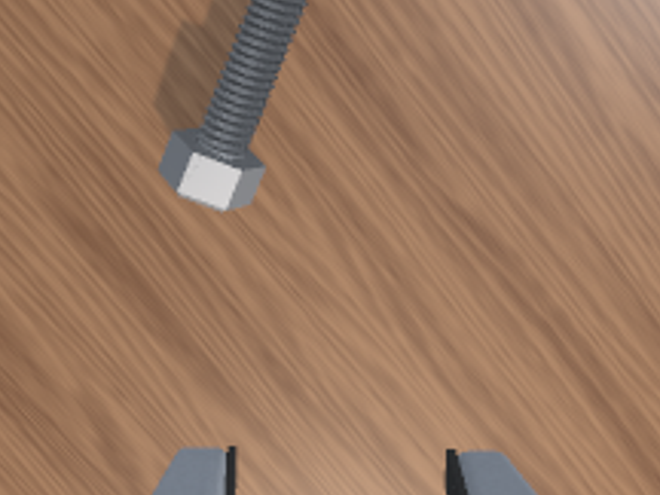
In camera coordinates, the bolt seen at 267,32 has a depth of 11.2 in.
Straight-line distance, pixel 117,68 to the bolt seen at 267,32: 1.9 in.
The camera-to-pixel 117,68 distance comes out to 12.0 in.
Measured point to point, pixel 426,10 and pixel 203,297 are 4.4 in apart.
